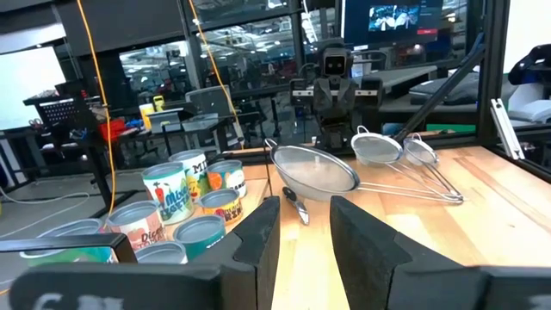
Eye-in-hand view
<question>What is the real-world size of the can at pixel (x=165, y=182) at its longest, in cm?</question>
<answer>about 9.7 cm</answer>
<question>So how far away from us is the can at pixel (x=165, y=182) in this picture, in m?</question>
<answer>about 0.420 m</answer>
